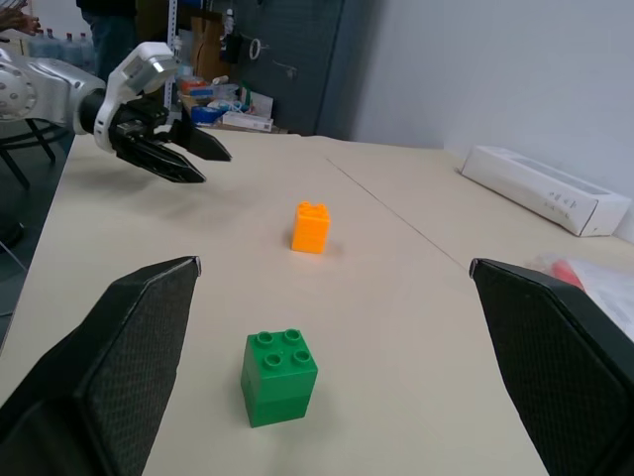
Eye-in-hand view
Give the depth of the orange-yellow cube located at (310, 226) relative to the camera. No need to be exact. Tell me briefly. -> 37 cm from the camera.
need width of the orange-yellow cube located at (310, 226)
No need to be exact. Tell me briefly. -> Looks like 3 cm.
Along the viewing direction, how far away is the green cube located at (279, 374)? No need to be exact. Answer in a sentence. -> Its depth is about 19 cm.
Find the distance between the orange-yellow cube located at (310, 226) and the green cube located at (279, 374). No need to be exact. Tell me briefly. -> Approximately 19 cm.
